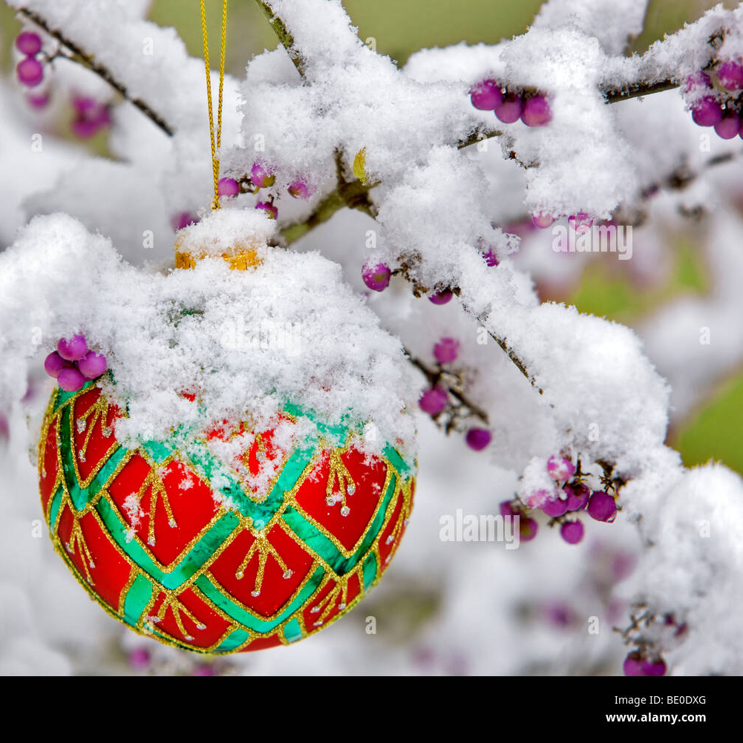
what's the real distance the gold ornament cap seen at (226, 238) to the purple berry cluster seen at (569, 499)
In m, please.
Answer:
0.068
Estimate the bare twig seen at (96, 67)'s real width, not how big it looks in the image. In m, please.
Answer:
0.002
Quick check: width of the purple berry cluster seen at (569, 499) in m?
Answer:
0.018
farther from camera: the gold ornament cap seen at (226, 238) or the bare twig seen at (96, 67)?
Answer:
bare twig
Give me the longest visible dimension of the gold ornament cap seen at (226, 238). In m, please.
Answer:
0.016
